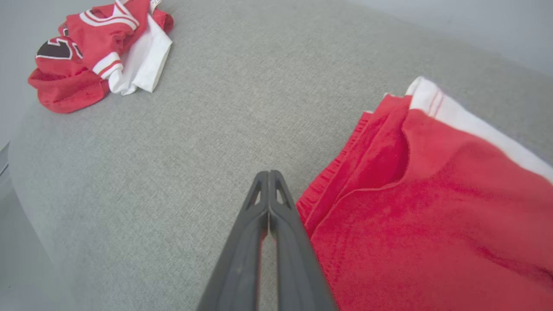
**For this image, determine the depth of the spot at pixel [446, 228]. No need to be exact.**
Close to 0.14 m.

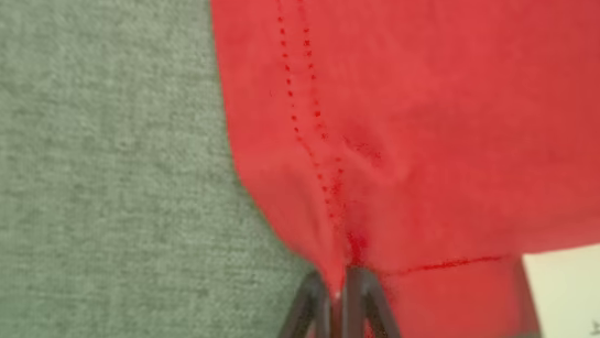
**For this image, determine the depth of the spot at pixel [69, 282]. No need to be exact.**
Close to 0.09 m.

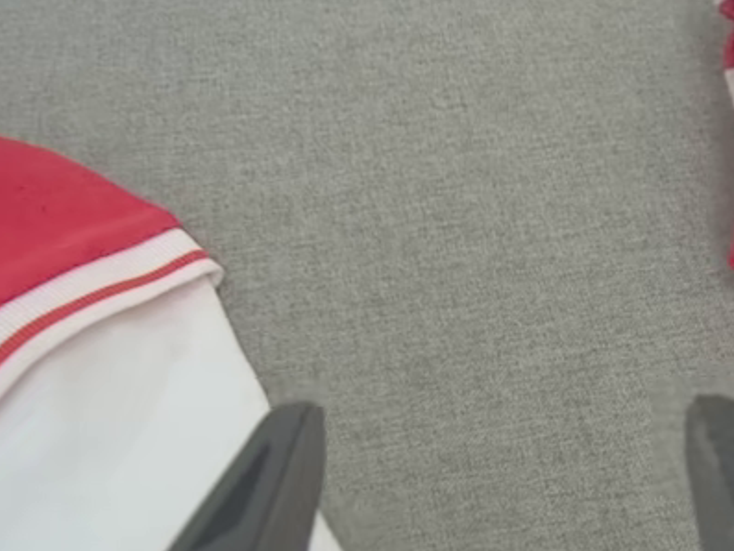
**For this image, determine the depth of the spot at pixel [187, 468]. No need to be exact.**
Close to 0.19 m.

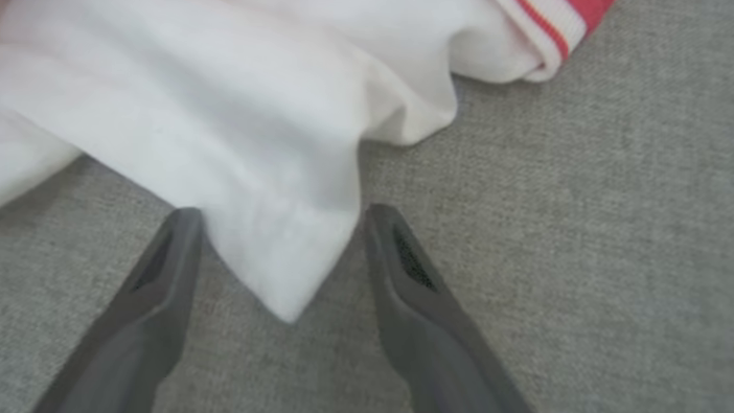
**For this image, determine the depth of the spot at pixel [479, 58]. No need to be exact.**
Close to 0.11 m.

